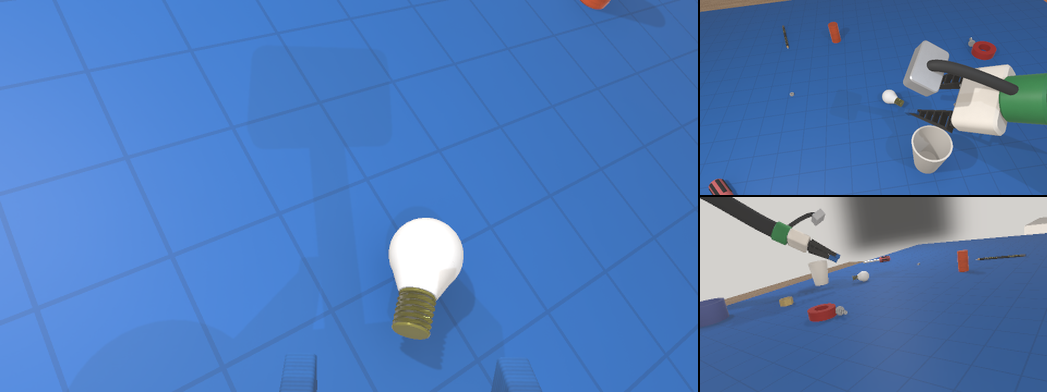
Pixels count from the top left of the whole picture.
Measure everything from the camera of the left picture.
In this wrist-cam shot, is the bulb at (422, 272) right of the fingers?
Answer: yes
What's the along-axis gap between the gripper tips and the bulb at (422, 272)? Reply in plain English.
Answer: 0.078 m more.
